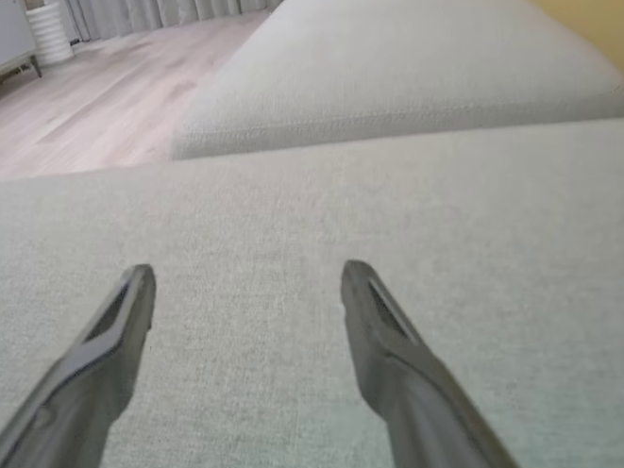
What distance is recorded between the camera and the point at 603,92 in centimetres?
53.4

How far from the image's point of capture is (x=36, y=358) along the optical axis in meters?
0.21

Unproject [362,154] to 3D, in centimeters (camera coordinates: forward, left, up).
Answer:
(36.6, -3.7, 6.1)

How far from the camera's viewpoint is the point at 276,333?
207mm

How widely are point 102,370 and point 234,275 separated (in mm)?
170

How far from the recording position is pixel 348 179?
32.3 cm

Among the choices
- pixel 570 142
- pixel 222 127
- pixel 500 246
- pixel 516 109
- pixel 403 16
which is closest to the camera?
pixel 500 246

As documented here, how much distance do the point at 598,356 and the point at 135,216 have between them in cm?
26.8

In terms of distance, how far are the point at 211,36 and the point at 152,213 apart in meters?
2.88

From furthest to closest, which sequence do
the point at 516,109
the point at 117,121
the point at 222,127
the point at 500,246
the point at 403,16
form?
the point at 117,121, the point at 403,16, the point at 222,127, the point at 516,109, the point at 500,246

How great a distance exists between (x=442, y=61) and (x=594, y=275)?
0.44 metres

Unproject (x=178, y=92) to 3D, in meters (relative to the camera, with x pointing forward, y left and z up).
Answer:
(1.952, 0.573, 0.610)

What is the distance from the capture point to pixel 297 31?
830mm

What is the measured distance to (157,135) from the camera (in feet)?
5.18

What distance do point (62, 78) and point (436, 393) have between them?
3.06 metres

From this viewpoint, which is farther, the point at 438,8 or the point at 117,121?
the point at 117,121

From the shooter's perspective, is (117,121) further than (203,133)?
Yes

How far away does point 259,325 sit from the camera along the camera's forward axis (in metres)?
0.21

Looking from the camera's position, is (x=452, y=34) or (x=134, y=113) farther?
(x=134, y=113)

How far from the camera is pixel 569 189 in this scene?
0.937 feet

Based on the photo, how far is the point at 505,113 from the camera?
1.739ft

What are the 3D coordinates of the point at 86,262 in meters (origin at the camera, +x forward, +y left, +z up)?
(0.268, 0.138, -0.018)
